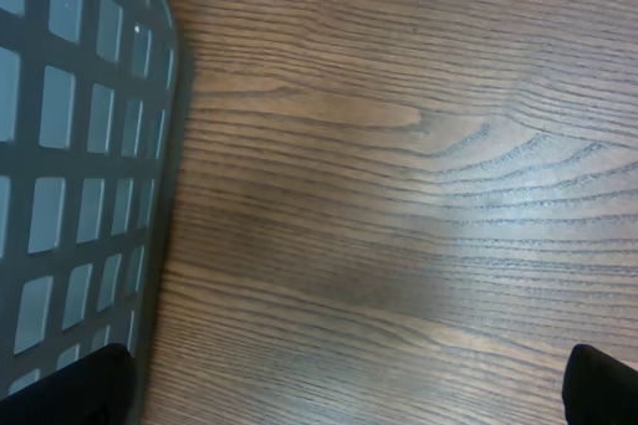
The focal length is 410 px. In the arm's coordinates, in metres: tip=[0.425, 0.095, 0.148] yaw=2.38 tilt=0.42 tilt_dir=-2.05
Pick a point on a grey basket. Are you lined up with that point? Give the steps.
Grey basket: at (67, 80)
Going straight down, the gripper lands at: (373, 266)
Offset right in the image ≈ -0.101 m
Offset up in the image ≈ 0.082 m
Image right, in the arm's axes = (cos(yaw), sin(yaw)) = (cos(2.38), sin(2.38)) = (-0.724, 0.690)
Image up, in the arm's axes = (-sin(yaw), cos(yaw)) = (-0.690, -0.724)
Move = offset right × image right + offset up × image up = -0.101 × (-0.724, 0.690) + 0.082 × (-0.690, -0.724) = (0.017, -0.129) m
New position = tip + move = (0.425, 0.095) + (0.017, -0.129) = (0.442, -0.034) m
Distance to move = √(0.017² + (-0.129)²) = 0.130 m
Lined up (within 0.02 m)? 0.130 ≥ 0.02, so no
